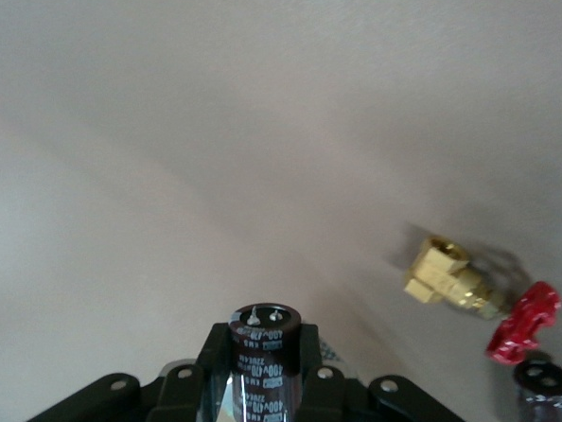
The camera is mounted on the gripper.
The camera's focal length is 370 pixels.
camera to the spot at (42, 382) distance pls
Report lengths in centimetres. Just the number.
49.9

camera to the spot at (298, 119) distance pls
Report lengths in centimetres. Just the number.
23.6

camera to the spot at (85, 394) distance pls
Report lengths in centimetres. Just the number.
10.5

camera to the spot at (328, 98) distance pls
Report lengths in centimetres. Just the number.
22.4

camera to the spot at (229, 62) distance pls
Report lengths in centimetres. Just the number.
24.2

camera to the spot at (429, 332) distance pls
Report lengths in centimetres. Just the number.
25.0

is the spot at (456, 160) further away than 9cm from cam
yes

